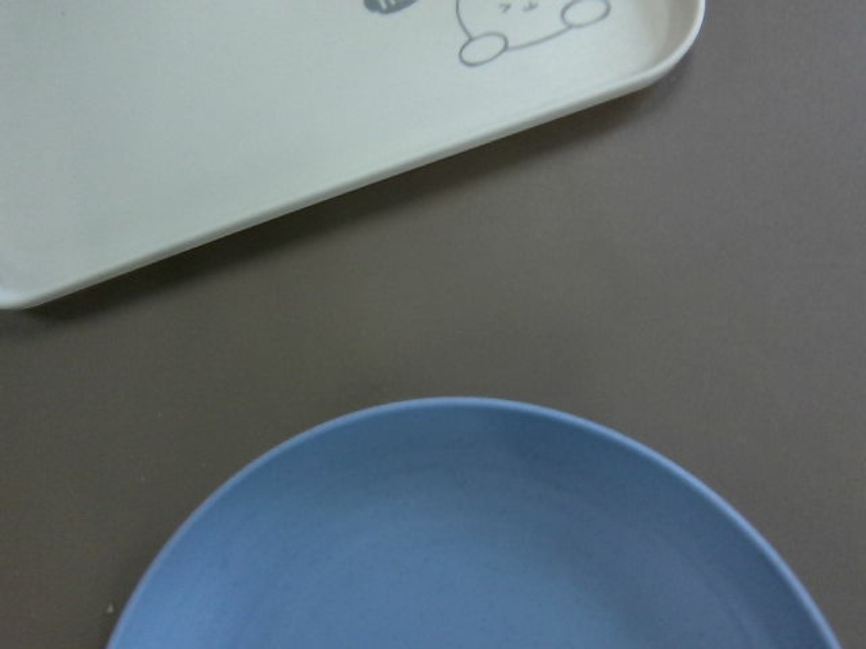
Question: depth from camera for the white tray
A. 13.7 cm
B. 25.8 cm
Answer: B

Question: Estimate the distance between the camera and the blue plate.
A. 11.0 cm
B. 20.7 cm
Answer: B

